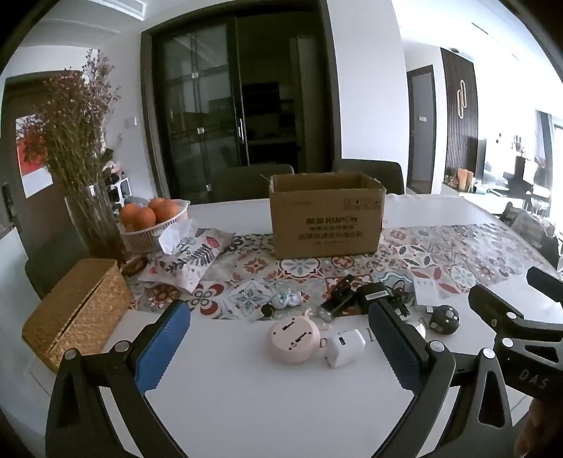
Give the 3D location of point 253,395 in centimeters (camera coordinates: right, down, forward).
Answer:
(-3.2, 19.4, 21.8)

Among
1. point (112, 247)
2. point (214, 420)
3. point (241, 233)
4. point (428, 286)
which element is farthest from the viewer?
point (241, 233)

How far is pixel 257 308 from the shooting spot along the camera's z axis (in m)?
0.352

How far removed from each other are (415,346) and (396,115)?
1830mm

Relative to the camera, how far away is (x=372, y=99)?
4.167 feet

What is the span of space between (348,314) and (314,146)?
5.443 feet

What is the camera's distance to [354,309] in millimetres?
329

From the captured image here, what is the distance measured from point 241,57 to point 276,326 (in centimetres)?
185.0

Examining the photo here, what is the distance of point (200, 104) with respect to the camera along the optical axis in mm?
1421

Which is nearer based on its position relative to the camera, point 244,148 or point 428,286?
point 428,286

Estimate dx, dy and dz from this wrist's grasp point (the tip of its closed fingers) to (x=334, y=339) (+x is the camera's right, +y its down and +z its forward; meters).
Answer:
(0.068, 0.087, 0.107)

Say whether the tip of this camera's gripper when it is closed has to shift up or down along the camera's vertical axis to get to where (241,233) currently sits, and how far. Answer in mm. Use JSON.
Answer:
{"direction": "up", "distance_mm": 52}

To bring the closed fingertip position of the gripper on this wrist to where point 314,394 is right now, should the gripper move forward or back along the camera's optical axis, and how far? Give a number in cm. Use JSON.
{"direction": "forward", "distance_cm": 8.3}

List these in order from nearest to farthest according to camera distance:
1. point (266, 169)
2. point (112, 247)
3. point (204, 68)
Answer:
point (112, 247)
point (266, 169)
point (204, 68)

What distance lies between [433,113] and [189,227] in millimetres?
3438

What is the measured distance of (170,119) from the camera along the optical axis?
1471 millimetres

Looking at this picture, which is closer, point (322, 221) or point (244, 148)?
point (322, 221)

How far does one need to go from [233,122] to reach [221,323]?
160.2 cm

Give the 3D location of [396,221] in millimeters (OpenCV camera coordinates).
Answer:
(357, -57, 592)

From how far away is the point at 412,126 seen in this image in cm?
294.9

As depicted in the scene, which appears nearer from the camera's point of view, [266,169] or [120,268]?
[120,268]

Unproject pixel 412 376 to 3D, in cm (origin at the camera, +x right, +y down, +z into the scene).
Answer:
(5.0, 5.2, 5.8)

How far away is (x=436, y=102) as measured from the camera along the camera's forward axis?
1911 millimetres

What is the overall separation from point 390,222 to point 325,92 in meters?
1.394

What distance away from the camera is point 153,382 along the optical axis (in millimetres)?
62

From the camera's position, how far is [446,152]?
204.4cm

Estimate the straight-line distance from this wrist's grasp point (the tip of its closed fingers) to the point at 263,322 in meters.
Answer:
0.218
